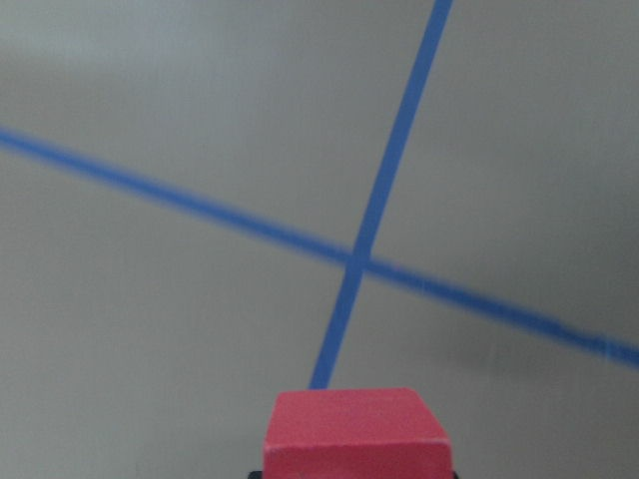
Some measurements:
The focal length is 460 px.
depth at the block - 12.8cm
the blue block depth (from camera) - No blue block in view
